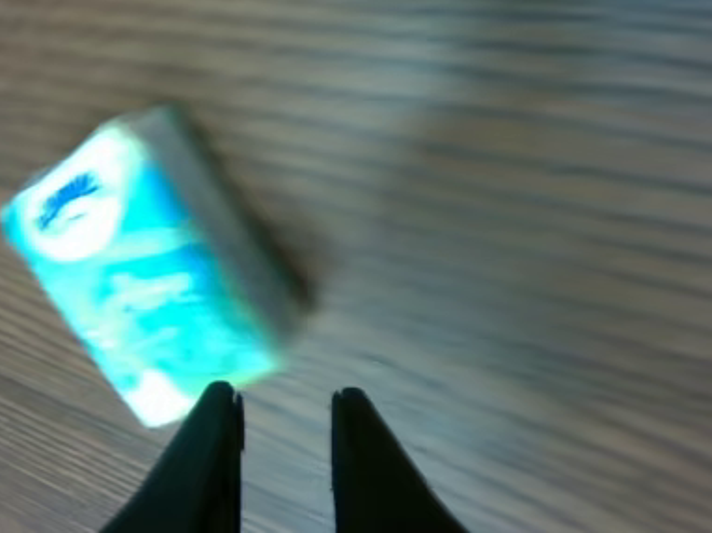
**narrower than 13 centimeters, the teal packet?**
yes

